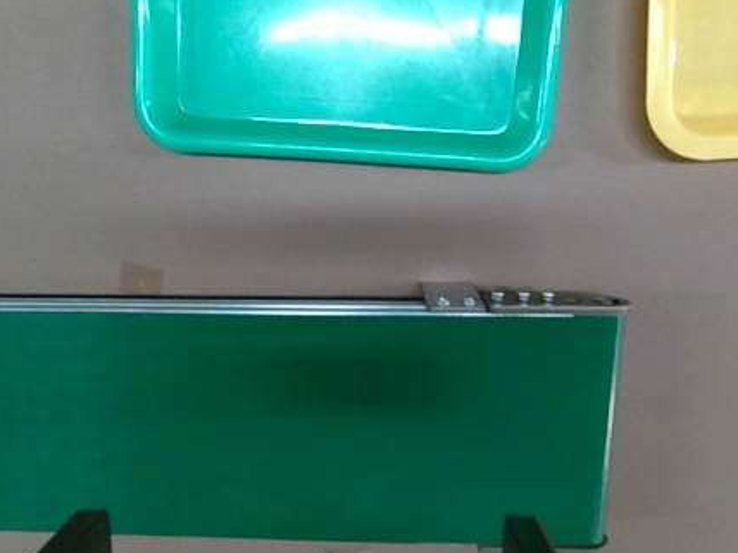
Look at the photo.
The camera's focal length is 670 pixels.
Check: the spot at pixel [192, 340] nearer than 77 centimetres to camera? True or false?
true
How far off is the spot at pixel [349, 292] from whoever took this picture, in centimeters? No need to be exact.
around 45 centimetres
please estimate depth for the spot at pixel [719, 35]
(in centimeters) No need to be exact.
around 40 centimetres
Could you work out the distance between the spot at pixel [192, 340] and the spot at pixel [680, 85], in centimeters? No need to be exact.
around 33 centimetres
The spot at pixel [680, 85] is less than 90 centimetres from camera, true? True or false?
true
